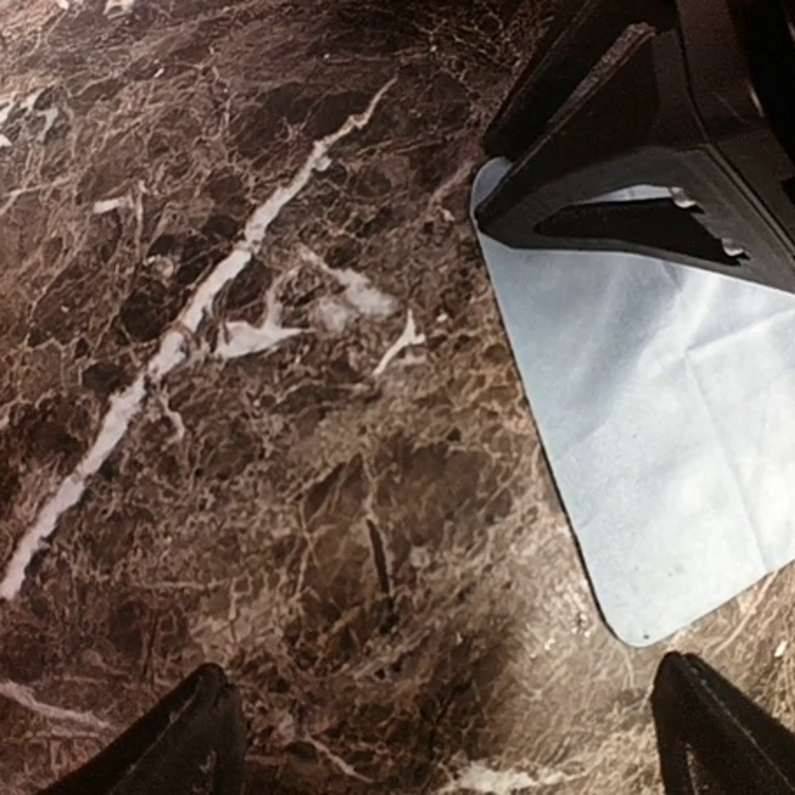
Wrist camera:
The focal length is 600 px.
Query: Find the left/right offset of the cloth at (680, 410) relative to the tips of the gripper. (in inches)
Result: right: 2.4
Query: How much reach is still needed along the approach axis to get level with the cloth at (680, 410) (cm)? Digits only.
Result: 7.3
